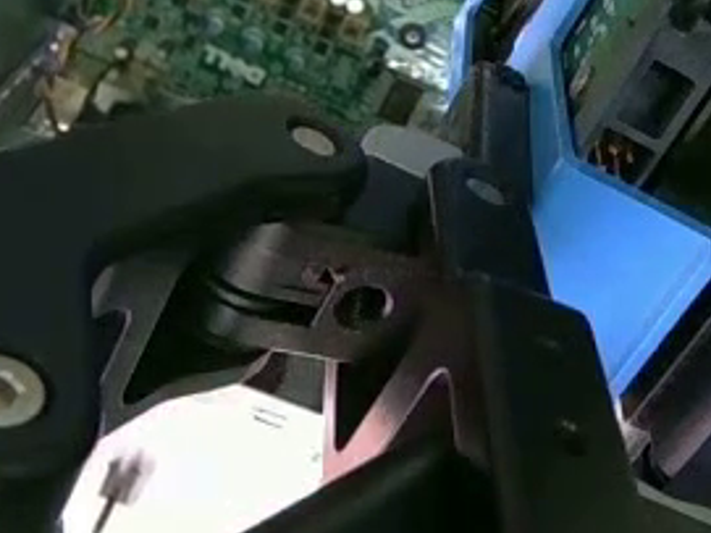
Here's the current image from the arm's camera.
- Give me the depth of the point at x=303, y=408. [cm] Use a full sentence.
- From the viewpoint of this photo, the point at x=303, y=408 is 34 cm away.
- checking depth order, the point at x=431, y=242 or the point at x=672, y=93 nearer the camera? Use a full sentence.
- Checking the point at x=431, y=242 against the point at x=672, y=93, the one with less depth is the point at x=431, y=242.
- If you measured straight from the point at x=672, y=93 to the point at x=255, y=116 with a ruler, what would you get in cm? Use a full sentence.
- The 3D distance between the point at x=672, y=93 and the point at x=255, y=116 comes to 6 cm.
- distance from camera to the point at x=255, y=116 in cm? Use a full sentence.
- Along the camera's viewing axis, the point at x=255, y=116 is 11 cm out.
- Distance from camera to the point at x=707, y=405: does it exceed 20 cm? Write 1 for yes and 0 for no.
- 0
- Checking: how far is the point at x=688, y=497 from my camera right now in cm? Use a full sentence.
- The distance from the camera to the point at x=688, y=497 is 12 cm.
